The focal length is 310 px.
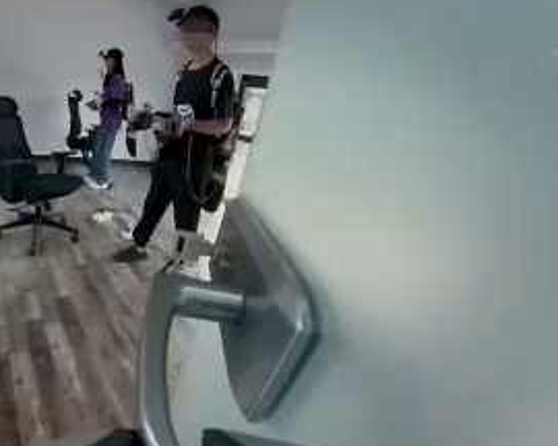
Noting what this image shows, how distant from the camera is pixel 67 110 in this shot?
3.558 metres

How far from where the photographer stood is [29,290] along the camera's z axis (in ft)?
4.520

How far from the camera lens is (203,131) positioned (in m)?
1.847

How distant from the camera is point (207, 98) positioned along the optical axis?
182.0 cm

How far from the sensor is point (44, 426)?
2.517ft

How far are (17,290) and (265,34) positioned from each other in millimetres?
3701

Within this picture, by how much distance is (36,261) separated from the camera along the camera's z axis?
5.392 ft

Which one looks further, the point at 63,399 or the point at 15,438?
the point at 63,399

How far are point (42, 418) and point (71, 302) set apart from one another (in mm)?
781

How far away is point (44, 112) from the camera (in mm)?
3323

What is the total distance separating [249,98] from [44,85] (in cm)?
278.9

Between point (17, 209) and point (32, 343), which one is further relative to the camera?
point (17, 209)

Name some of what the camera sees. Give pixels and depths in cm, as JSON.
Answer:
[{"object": "handle", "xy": [160, 385], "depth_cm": 9.3}, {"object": "office chair", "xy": [21, 174], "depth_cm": 167.7}]

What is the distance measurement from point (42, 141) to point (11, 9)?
5.886ft

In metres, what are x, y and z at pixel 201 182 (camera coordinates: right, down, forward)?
(-0.483, -0.267, 1.974)

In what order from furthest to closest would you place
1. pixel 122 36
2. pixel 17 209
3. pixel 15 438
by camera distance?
pixel 122 36 > pixel 17 209 > pixel 15 438

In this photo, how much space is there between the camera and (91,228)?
2363 mm

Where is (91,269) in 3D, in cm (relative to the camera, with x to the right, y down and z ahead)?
(-124.1, 29.4, 181.5)
